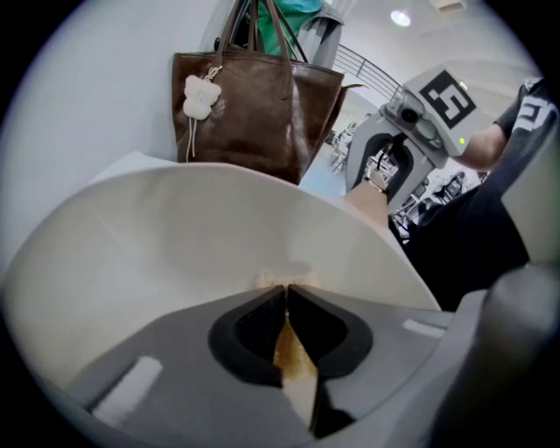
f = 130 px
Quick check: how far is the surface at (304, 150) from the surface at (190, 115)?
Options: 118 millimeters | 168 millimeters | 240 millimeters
240 millimeters
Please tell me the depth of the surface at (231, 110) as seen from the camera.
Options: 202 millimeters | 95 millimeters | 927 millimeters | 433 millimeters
202 millimeters
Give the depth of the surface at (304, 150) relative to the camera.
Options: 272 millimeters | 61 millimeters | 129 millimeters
272 millimeters
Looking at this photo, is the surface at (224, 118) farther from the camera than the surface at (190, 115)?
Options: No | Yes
Yes
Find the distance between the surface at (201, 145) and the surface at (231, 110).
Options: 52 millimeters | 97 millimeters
97 millimeters
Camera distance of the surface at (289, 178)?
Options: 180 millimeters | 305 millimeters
305 millimeters
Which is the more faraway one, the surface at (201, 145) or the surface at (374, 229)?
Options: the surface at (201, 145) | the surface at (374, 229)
the surface at (201, 145)
